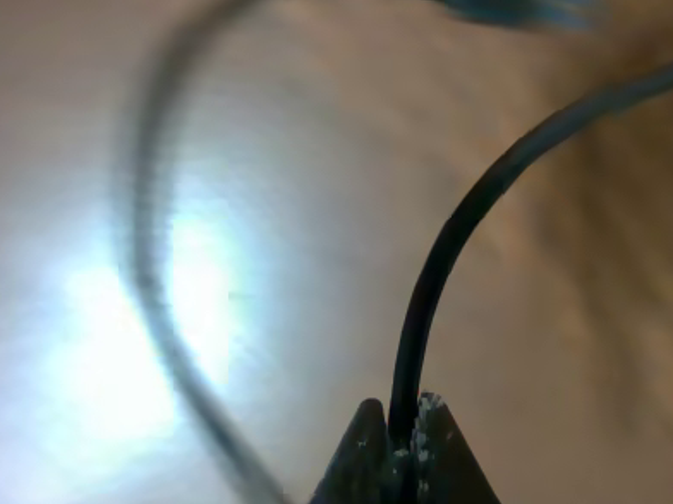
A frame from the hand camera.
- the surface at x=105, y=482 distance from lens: 9 in
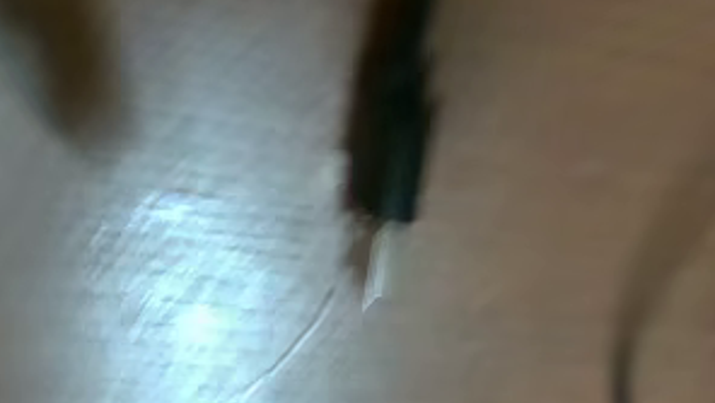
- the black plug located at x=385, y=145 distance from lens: 5 in
